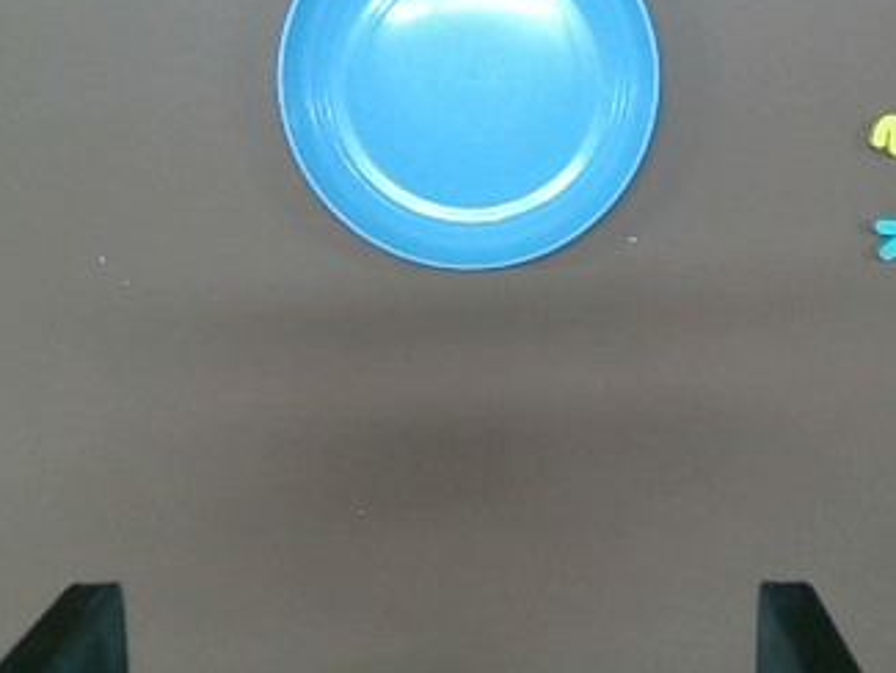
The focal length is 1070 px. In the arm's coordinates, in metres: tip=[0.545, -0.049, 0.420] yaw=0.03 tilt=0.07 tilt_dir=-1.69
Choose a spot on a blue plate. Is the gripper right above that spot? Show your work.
Blue plate: pixel (470, 45)
Spot straight below the gripper: (503, 194)
Gap right in the picture ≈ -0.017 m
Gap up in the picture ≈ 0.080 m
Picture right, in the arm's axes = (cos(yaw), sin(yaw)) = (cos(0.03), sin(0.03)) = (1.000, 0.030)
Picture up, in the arm's axes = (-sin(yaw), cos(yaw)) = (-0.030, 1.000)
Move = gap right * picture right + gap up * picture up = -0.017 * (1.000, 0.030) + 0.080 * (-0.030, 1.000) = (-0.019, 0.079) m
Target = tip + move = (0.545, -0.049) + (-0.019, 0.079) = (0.526, 0.030) m
Length of the move = sqrt((-0.019)^2 + 0.079^2) = 0.081 m
Lined up (within 0.02 m)? 0.081 >= 0.02, so no
